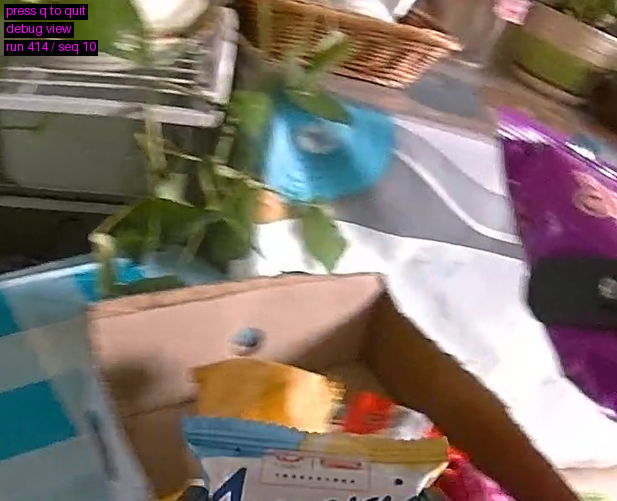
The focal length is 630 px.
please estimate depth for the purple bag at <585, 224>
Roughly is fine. 168 millimetres
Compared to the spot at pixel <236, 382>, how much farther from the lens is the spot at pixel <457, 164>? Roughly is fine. 230 millimetres
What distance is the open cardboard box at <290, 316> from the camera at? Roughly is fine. 369 millimetres
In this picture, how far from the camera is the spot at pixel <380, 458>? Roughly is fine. 141 millimetres
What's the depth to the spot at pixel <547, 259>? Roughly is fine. 159 millimetres
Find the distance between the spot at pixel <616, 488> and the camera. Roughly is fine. 787 millimetres
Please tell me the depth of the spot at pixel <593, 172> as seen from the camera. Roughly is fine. 183 millimetres
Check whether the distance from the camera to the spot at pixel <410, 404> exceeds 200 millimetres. yes
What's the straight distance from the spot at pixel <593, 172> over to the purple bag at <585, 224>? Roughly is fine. 25 millimetres
